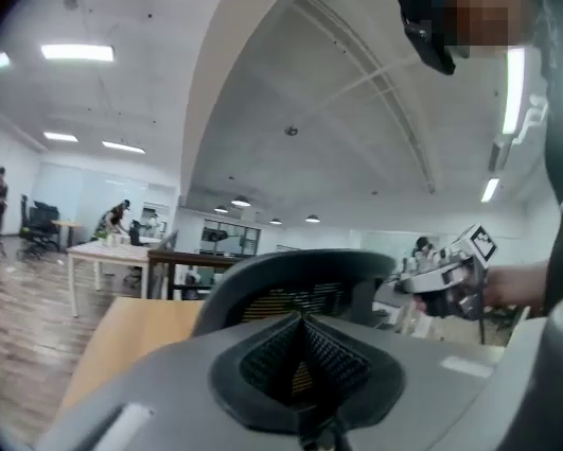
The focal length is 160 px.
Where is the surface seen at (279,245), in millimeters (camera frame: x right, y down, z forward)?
(-91, 790, 6258)

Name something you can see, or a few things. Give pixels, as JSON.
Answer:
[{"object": "curved backrest", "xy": [301, 270]}]

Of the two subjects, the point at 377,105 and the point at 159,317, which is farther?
the point at 377,105

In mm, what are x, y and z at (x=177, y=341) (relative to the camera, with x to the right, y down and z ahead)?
(-429, 448, 497)

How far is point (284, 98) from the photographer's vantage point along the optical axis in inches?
91.24

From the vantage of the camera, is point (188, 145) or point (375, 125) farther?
point (375, 125)

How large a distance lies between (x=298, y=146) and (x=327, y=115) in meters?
1.151

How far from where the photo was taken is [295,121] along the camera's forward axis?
2.824m

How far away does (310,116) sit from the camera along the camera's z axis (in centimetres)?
262.2

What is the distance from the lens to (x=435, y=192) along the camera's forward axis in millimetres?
3776

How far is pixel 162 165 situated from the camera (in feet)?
14.889

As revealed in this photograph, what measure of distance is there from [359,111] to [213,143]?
11.186ft

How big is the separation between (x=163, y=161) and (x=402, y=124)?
248.81 inches

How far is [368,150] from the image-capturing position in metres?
3.110

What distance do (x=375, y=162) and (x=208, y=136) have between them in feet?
13.520

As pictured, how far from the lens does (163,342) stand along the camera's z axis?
1.522 feet

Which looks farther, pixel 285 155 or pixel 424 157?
pixel 285 155

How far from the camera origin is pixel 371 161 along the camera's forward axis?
3.483 m
